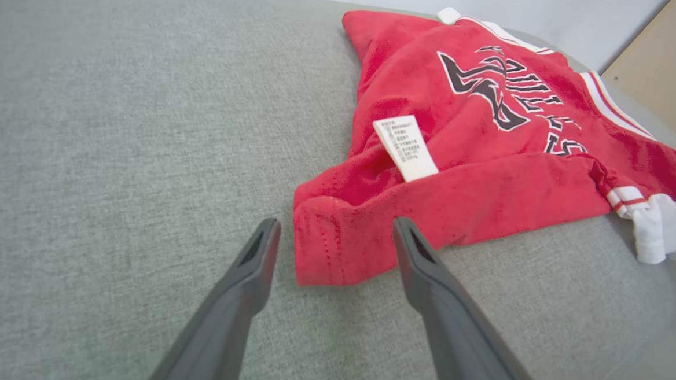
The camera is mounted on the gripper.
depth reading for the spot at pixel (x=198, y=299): 102 mm.
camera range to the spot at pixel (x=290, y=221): 129 mm.
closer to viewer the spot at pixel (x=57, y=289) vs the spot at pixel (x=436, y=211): The spot at pixel (x=57, y=289).
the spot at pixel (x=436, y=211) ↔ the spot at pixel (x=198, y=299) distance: 108 mm.
